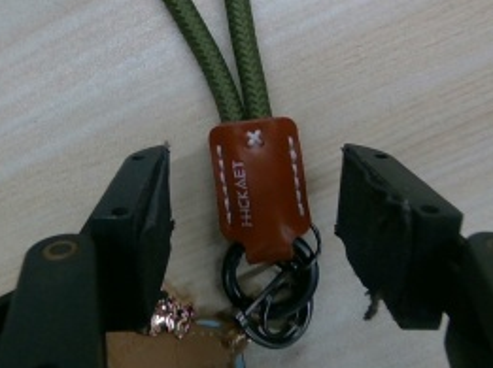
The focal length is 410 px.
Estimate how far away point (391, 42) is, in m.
0.13
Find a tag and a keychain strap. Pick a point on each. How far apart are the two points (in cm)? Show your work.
Tag: at (254, 146), depth ≈ 11.1 cm
Keychain strap: at (238, 108), depth ≈ 12.1 cm
Offset in the image plane ≈ 1.2 cm
Depth offset = 12.1 − 11.1 = 1.0 cm
Total distance = √(offset in the image plane² + depth offset²) = √(1.2² + 1.0²) = 1.6 cm
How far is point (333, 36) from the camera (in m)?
0.12
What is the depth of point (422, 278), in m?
0.07
